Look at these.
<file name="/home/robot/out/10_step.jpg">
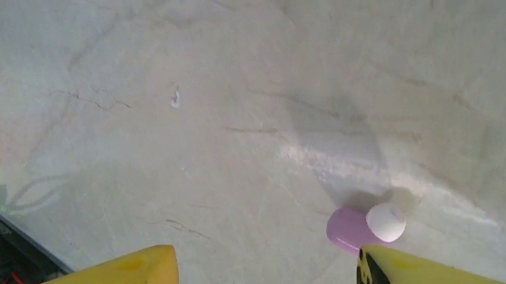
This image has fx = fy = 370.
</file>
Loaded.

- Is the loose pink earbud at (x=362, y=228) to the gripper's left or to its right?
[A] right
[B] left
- A
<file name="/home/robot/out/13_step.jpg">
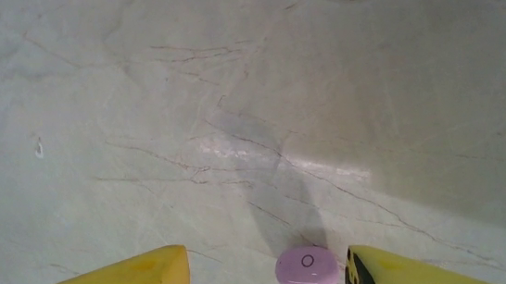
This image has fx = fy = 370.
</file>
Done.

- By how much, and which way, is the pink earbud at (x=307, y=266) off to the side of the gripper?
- 14 mm right
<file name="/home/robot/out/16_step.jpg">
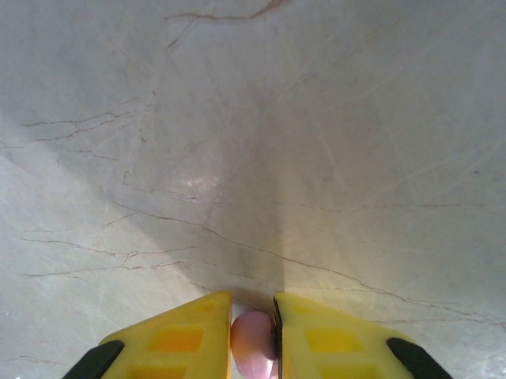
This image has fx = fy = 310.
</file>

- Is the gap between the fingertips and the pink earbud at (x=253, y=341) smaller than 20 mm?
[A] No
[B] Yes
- B
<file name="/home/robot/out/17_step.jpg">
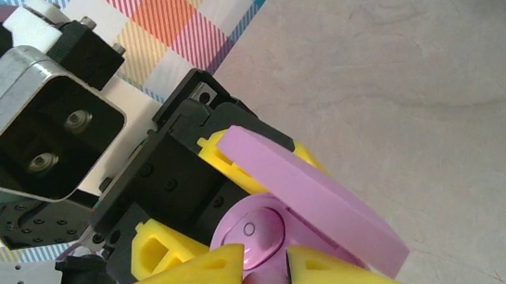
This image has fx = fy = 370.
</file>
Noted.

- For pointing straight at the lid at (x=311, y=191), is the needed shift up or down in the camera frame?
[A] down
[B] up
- B
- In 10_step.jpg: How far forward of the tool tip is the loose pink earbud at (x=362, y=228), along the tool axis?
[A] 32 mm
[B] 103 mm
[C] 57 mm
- A
